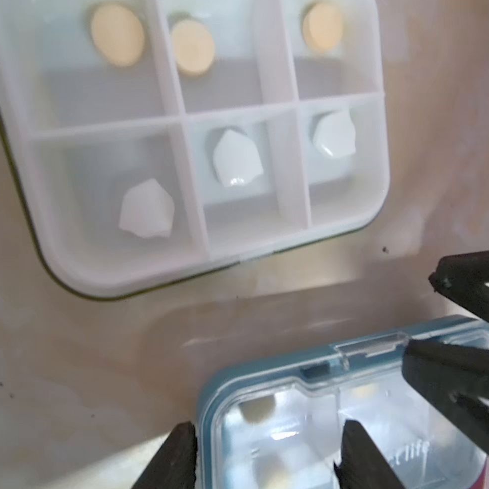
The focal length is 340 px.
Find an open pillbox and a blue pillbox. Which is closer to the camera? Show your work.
Open pillbox: at (185, 120), depth ≈ 7.6 cm
Blue pillbox: at (299, 460), depth ≈ 11.0 cm
Comparison: 7.6 < 11.0
Closer: open pillbox
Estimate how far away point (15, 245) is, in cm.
8.0
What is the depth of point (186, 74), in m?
0.087
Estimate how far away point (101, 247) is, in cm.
8.3
